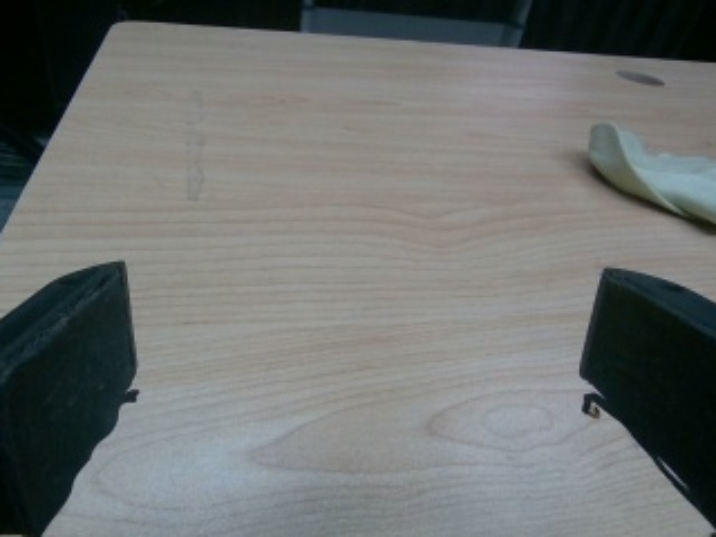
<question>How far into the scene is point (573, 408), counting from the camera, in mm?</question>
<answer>about 175 mm</answer>
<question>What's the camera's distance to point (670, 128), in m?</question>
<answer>about 0.44 m</answer>
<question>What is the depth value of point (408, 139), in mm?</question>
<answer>about 338 mm</answer>
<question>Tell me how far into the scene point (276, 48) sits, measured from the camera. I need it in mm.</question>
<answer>about 473 mm</answer>
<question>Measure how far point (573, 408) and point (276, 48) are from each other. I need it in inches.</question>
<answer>about 17 in</answer>
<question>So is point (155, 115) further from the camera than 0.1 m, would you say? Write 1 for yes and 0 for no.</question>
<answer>1</answer>
